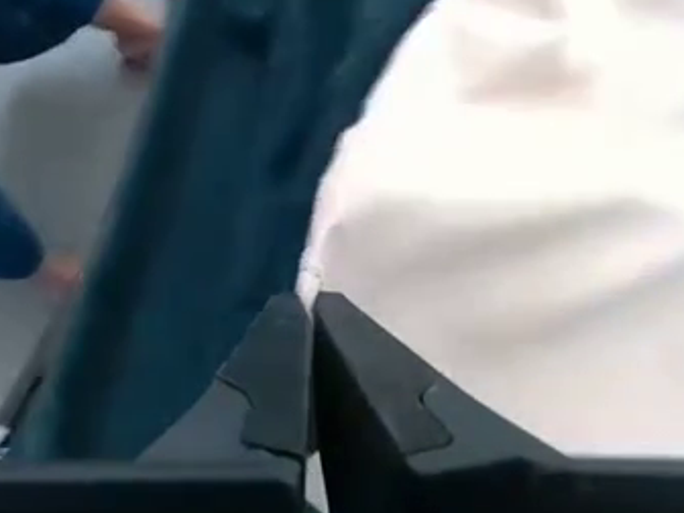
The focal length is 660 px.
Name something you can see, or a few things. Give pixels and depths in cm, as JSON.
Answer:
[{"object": "dark garment", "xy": [206, 159], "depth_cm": 23.3}]

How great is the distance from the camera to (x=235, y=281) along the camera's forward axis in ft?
0.685

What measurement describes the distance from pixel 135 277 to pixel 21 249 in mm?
745

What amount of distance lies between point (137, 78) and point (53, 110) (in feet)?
0.552

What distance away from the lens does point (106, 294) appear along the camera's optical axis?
0.221m

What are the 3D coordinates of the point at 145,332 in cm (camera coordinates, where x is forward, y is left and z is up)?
(21.9, 6.7, -2.6)

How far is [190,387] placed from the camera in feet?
0.677

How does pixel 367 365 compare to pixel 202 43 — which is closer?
pixel 367 365

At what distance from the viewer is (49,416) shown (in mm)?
212

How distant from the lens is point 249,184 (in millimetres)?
221

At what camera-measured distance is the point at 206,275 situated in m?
0.218

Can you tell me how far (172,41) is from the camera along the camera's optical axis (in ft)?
0.803

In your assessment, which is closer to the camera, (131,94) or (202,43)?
(202,43)

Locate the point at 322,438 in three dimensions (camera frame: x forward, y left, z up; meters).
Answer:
(0.092, 0.003, -0.025)

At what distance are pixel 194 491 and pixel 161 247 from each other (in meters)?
0.202

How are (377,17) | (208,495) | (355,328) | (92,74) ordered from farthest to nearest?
(92,74) → (377,17) → (355,328) → (208,495)

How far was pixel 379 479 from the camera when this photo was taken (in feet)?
0.243

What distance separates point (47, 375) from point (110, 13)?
95.6cm
